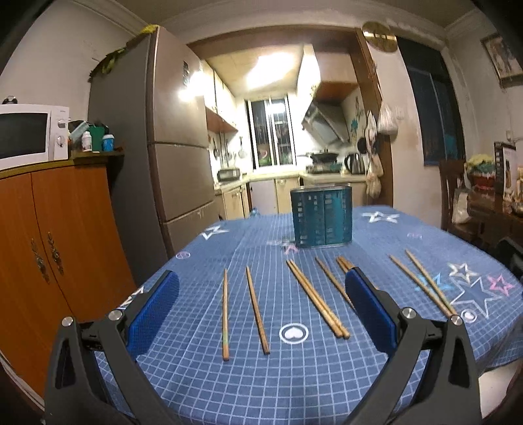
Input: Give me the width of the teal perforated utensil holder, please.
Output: 5.7 inches
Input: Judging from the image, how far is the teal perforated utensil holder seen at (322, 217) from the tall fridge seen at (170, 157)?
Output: 28.7 inches
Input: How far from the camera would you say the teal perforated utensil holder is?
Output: 17.6 inches
